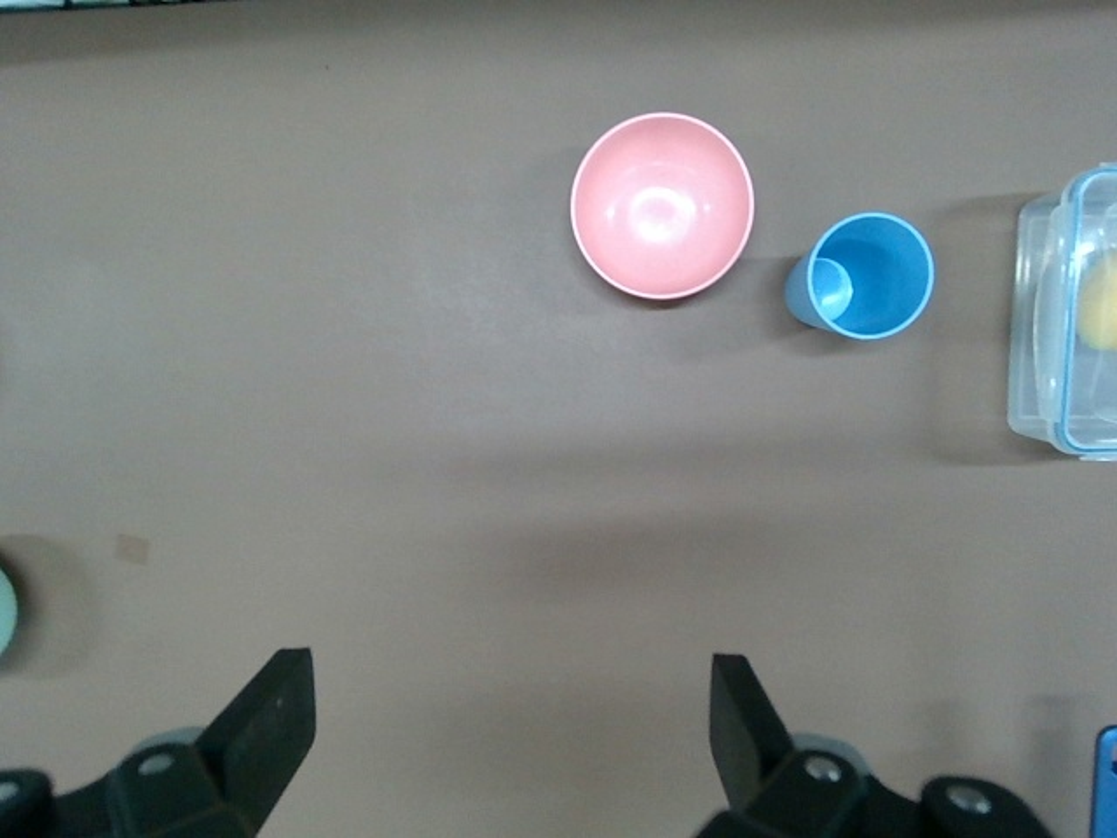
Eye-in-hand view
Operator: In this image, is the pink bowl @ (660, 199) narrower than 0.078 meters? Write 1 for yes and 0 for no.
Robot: 0
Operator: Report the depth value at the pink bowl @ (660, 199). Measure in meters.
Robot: 0.538 meters.
